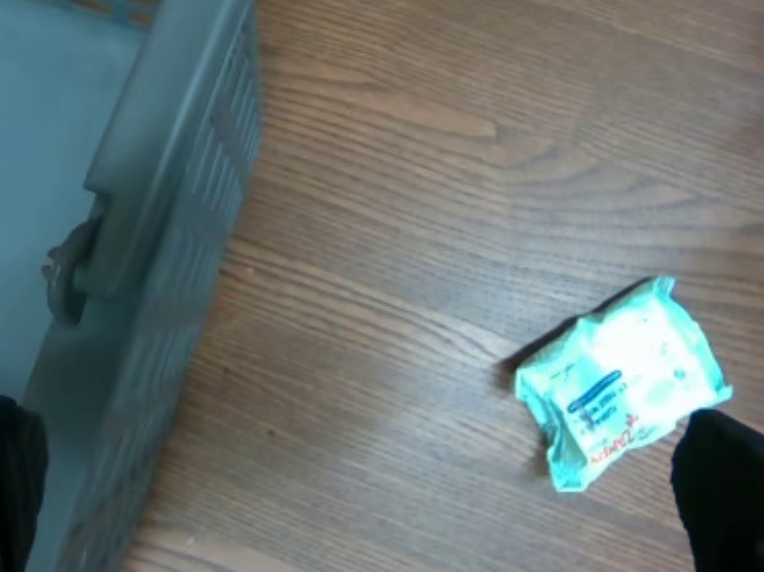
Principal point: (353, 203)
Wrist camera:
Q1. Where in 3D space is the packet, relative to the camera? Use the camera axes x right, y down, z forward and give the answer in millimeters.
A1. (149, 94, 367)

